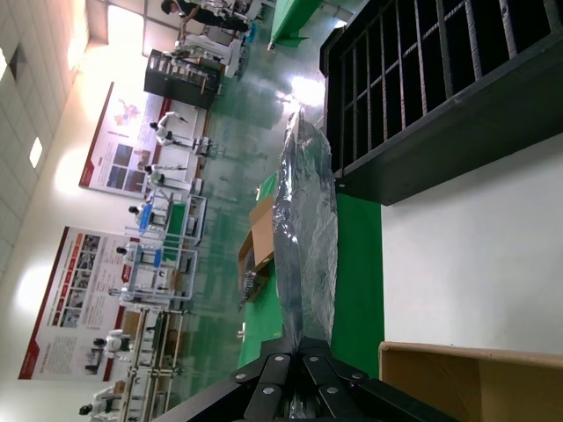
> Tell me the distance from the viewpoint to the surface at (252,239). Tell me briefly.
It's roughly 130cm from the lens.
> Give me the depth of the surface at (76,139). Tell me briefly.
Depth: 704cm.
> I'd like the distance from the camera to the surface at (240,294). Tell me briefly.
Its depth is about 132cm.
